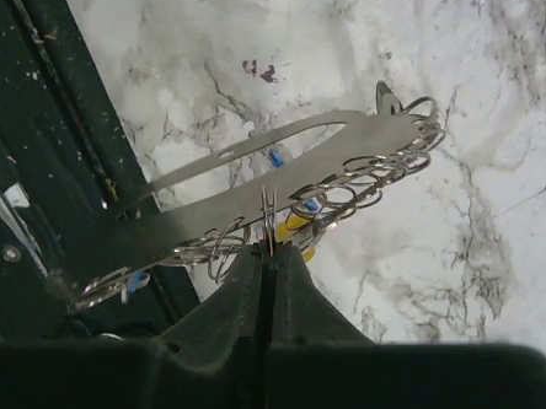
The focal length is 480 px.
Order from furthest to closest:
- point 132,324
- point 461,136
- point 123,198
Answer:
1. point 132,324
2. point 123,198
3. point 461,136

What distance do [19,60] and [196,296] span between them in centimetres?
18.9

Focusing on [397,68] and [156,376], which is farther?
[397,68]

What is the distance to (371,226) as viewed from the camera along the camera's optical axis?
32.0cm

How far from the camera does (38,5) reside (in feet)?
0.865

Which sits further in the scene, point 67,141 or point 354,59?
point 67,141

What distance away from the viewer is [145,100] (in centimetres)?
28.2

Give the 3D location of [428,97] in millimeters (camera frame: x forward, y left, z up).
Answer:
(278, -92, 63)

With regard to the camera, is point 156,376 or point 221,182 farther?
point 221,182

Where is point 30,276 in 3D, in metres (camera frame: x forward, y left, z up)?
(0.341, 0.168, -0.050)

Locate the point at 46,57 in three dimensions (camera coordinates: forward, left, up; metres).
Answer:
(0.276, 0.129, 0.084)

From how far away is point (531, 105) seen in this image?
0.915 feet

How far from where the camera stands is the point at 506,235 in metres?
0.322

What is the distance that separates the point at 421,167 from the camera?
0.284 metres

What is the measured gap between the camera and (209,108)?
284 mm

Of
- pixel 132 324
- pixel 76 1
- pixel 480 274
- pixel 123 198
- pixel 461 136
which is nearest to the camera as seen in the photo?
pixel 76 1

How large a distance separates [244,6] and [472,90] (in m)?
0.140

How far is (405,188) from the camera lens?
30.7cm

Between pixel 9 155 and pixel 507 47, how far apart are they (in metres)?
0.304

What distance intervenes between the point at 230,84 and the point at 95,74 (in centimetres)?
7.8

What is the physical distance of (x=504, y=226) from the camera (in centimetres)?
31.9

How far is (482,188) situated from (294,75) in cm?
14.3

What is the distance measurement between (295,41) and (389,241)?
0.147m
